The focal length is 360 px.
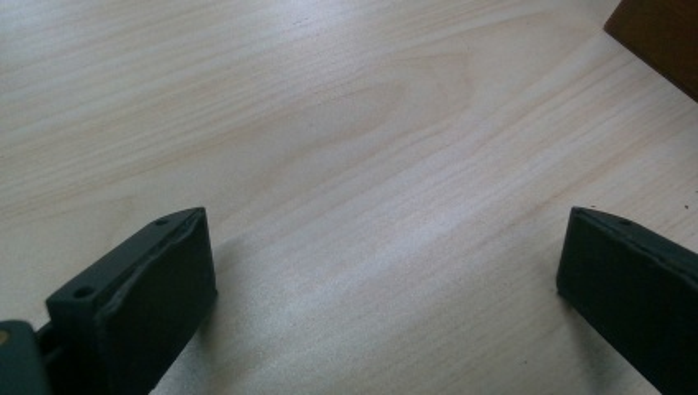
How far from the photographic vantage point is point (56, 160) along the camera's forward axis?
123 millimetres

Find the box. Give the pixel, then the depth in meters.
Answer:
(659, 37), 0.128 meters

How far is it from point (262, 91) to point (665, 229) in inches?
5.48

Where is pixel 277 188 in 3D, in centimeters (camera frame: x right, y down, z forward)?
(-2.3, -0.3, 11.6)

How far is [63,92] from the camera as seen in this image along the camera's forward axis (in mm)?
133

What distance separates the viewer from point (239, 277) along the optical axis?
0.336 feet

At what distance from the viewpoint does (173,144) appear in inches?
4.91

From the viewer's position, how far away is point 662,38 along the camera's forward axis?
5.03 inches

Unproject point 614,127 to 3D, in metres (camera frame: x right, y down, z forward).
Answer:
(0.092, -0.024, 0.123)

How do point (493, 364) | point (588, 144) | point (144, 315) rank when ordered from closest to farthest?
point (144, 315) → point (493, 364) → point (588, 144)

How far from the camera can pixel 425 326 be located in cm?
9.6

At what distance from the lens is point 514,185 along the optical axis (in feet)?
0.380

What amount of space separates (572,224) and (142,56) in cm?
15.9

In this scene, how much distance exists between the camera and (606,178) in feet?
0.374

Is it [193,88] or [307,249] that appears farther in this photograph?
[193,88]

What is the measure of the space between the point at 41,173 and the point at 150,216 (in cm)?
4.4

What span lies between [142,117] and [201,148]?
28mm

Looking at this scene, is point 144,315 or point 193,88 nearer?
point 144,315
